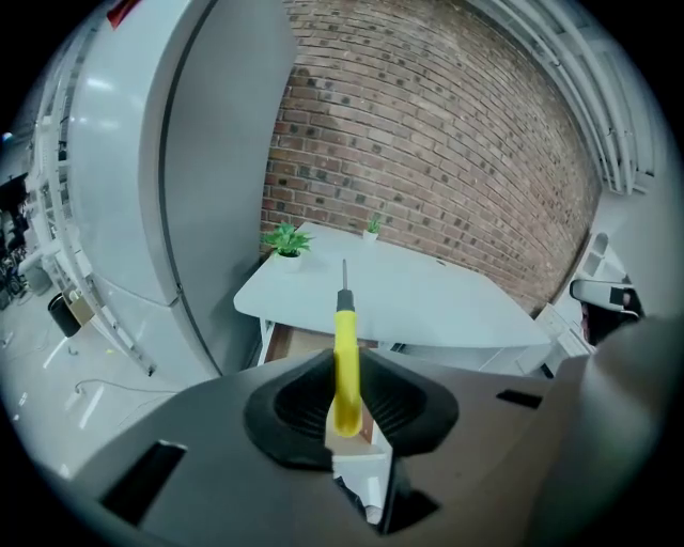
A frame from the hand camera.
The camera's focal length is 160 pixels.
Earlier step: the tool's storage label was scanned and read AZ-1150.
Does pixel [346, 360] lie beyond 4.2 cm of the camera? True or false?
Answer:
True
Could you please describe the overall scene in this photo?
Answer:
A gripper is holding a tool in front of a white table with two potted green plants on it. Behind the table is a brick wall, with a tall pale cabinet-like unit to the left. The view is a round, wide-angle one, with a pale floor and some clutter visible on the far left.
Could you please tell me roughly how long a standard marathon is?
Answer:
About 42.2 kilometres.
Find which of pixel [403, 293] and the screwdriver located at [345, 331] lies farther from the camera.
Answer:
pixel [403, 293]
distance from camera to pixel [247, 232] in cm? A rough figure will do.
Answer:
It's roughly 58 cm from the lens.
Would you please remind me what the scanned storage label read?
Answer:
The storage label read AZ-1150.
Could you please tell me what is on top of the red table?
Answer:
The table is white, with two potted plants.
